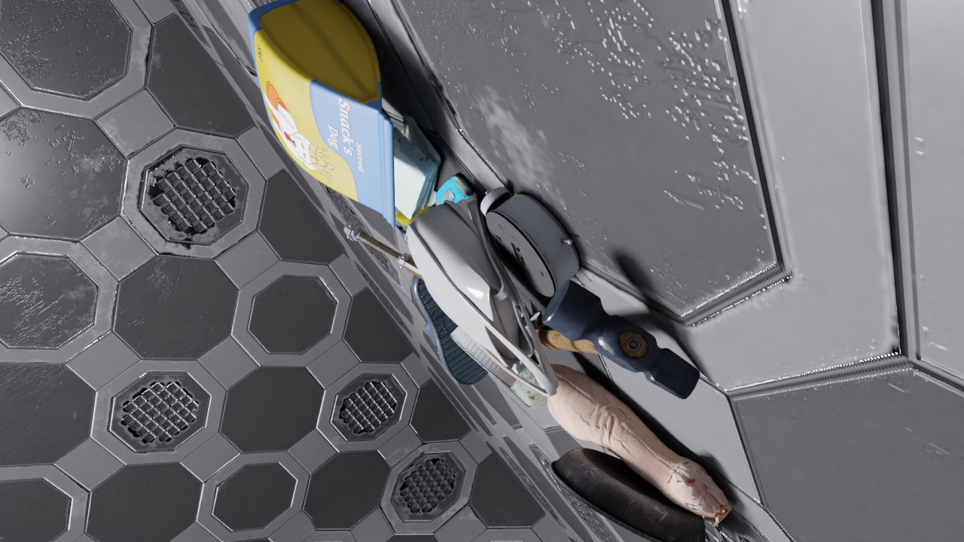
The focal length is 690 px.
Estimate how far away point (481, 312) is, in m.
0.685
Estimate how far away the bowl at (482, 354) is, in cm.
101.1
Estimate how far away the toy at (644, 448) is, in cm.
77.7
